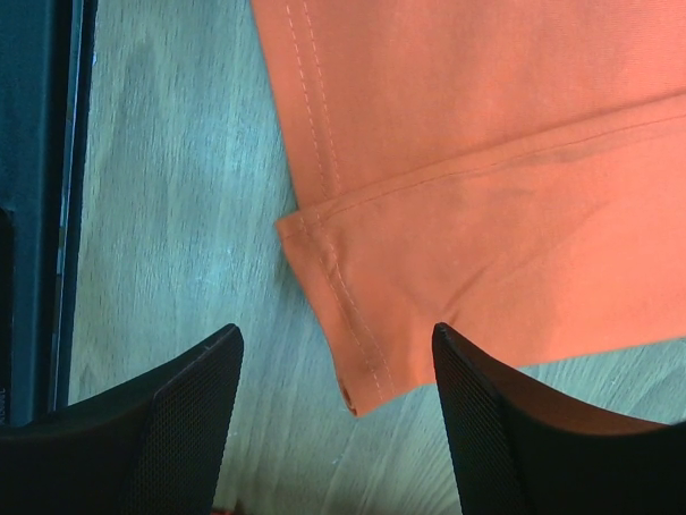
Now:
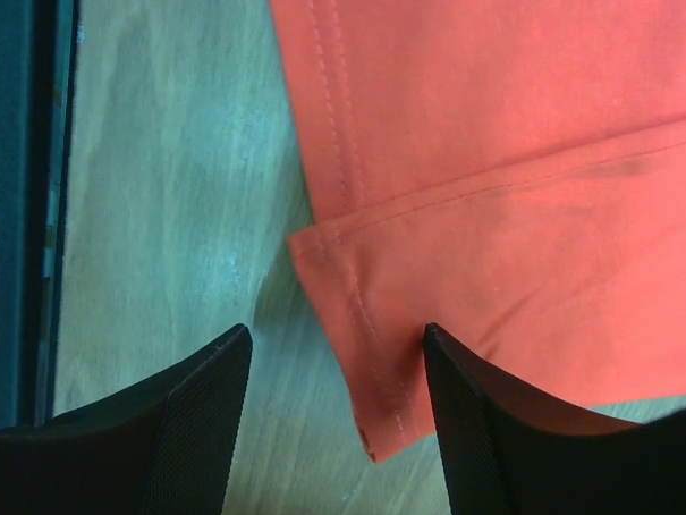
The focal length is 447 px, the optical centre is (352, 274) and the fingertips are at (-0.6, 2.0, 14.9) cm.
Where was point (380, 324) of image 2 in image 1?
[358, 295]
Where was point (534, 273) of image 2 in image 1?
[487, 248]
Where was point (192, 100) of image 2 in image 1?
[191, 112]
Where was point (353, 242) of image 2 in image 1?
[332, 224]
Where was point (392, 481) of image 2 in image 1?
[376, 444]
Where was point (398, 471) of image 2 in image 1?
[381, 435]
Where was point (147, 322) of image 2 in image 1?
[154, 308]
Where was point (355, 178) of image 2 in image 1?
[332, 170]
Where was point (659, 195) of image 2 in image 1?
[586, 179]
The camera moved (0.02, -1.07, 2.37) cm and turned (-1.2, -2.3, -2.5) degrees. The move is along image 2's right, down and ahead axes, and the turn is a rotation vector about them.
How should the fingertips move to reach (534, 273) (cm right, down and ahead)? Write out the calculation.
Same point in image 1: (487, 248)
Lens distortion: small
With the camera's turn undone = (487, 248) rotated by (1.2, 2.3, 2.5) degrees = (508, 245)
Shift in y = 245 - 273 = -28 px
Pixels from centre = 245 - 274 = -29 px
Depth = (focal length · move down - pixels from centre · move ahead) / shift = (447 · (-1.07) - (-29) · 2.37) / (-28) = (-478.29 - (-68.73)) / (-28) = -409.56 / (-28) = 14.6 cm
Right of the camera = (x - centre x) · depth / focal length = (534 - 352) · 14.6 / 447 = 5.9 cm
Down from the camera = (y - centre y) · depth / focal length = (273 - 274) · 14.6 / 447 = 0.0 cm
Offset = (right, down, depth) - fingertips = (5.9, 0.0, 14.6) - (-0.6, 2.0, 14.9) = (6.5, -2.0, -0.3) cm
Between the fingers? no
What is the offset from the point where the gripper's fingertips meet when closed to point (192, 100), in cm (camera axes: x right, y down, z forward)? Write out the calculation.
Same point in image 1: (191, 112)
Lens distortion: small
With the camera's turn undone = (191, 112) rotated by (1.2, 2.3, 2.5) degrees = (217, 97)
Shift in x = 217 - 192 = 25 px
Pixels from centre = 217 - 352 = -135 px
Depth = (focal length · move right - pixels from centre · move ahead) / shift = (447 · 0.02 - (-135) · 2.37) / 25 = (8.94 - (-319.95)) / 25 = 328.89 / 25 = 13.2 cm
Right of the camera = (x - centre x) · depth / focal length = (192 - 352) · 13.2 / 447 = -4.7 cm
Down from the camera = (y - centre y) · depth / focal length = (100 - 274) · 13.2 / 447 = -5.1 cm
Offset = (right, down, depth) - fingertips = (-4.7, -5.1, 13.2) - (-0.6, 2.0, 14.9) = (-4.1, -7.1, -1.7) cm
Between the fingers? no
